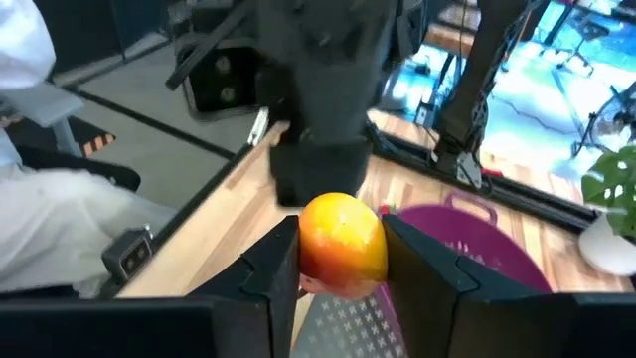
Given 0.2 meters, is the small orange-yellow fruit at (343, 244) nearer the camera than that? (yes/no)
Yes
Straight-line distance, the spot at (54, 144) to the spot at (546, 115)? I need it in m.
3.45 meters
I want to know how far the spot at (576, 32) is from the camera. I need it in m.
3.58 meters
